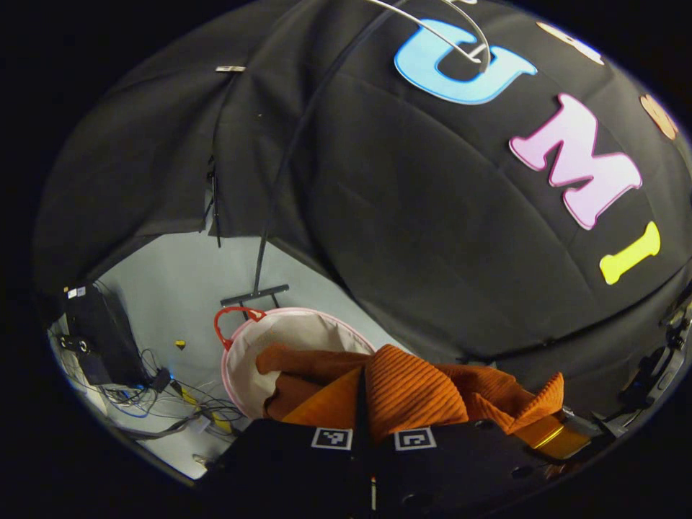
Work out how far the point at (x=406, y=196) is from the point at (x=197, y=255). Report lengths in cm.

99.0 cm

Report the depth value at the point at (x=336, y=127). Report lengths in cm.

56.4 cm

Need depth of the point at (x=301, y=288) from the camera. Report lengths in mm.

1051 mm

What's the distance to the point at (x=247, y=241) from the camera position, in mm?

1113 mm

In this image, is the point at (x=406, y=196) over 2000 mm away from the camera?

no

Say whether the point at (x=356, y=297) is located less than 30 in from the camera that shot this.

no

